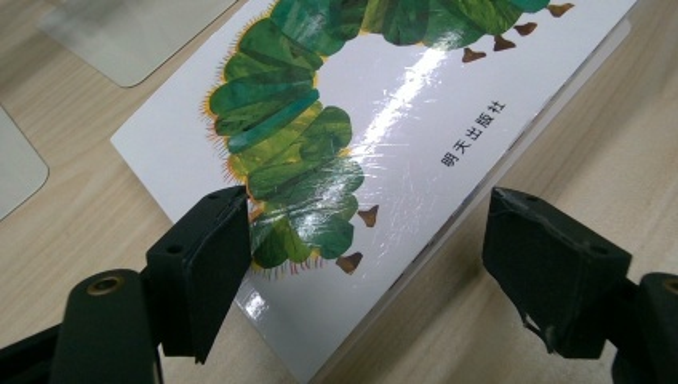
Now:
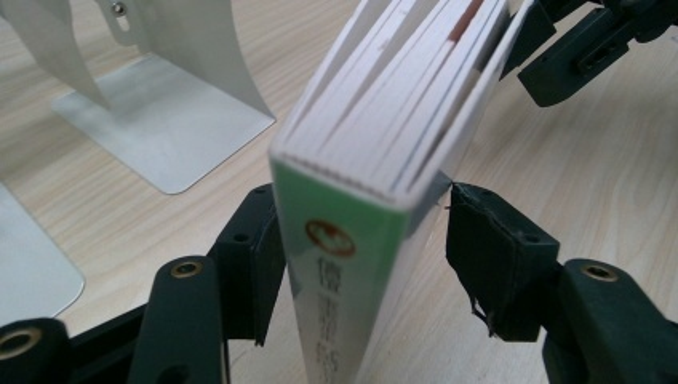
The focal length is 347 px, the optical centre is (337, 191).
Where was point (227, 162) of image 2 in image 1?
[184, 50]
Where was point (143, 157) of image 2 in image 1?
[107, 57]
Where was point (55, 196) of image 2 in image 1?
[33, 102]
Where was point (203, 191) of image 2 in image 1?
[157, 81]
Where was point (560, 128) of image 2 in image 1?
out of view
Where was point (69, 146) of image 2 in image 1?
[48, 57]
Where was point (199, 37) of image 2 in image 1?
out of view
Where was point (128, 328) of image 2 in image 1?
on the gripper
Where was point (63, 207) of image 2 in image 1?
[37, 110]
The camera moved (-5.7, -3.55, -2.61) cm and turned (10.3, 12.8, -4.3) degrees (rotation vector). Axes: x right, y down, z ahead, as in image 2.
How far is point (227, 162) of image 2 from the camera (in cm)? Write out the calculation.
Match in image 1: (184, 50)
Lens distortion: small
Corrected for the turn = (184, 50) rotated by (-10.3, -12.8, 4.3) degrees = (103, 91)
Disparity in x = 103 - 227 = -124 px
Pixels from centre = 103 - 337 = -234 px
Depth = (focal length * move right - pixels from centre * move ahead) / disparity = (347 * (-5.7) - (-234) * (-2.61)) / (-124) = (-1977.9 - 610.74) / (-124) = -2588.64 / (-124) = 20.9 cm
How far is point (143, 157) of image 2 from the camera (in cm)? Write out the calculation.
Match in image 1: (107, 57)
Lens distortion: small
Corrected for the turn = (107, 57) rotated by (-10.3, -12.8, 4.3) degrees = (5, 85)
Disparity in x = 5 - 143 = -138 px
Pixels from centre = 5 - 337 = -332 px
Depth = (focal length * move right - pixels from centre * move ahead) / disparity = (347 * (-5.7) - (-332) * (-2.61)) / (-138) = (-1977.9 - 866.52) / (-138) = -2844.42 / (-138) = 20.6 cm
